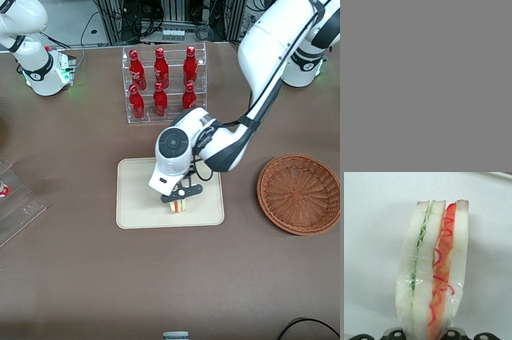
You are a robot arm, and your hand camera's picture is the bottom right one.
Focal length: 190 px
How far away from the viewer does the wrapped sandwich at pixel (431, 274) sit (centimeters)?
The depth is 12.5 centimeters.

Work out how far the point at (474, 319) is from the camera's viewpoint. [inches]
Estimated at 10.1 inches.

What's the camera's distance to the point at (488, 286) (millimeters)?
The camera is 242 millimeters from the point at (488, 286).

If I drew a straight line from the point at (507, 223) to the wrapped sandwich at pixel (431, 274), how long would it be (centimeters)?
It's about 14.2 centimeters.

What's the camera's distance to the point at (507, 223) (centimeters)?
Estimated at 22.1 centimeters.

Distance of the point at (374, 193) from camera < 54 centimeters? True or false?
true

